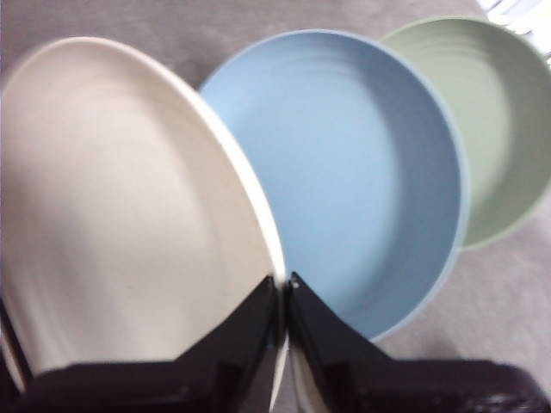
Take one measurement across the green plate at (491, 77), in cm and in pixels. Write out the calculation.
Real span ≈ 16.6 cm
Edges: (450, 17), (528, 211)
Span in the image = √((528 − 450)² + (211 − 17)²) = 209 px
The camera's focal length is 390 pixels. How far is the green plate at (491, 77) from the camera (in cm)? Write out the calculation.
Depth = focal length × real span / span in the image = 390 × 16.6 / 209 = 31.0 cm
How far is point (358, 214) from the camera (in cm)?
25.1
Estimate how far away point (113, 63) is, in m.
0.145
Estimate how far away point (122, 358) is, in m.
0.193
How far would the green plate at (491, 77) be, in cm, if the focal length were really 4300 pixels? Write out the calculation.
Depth = focal length × real span / span in the image = 4300 × 16.6 / 209 = 341.5 cm
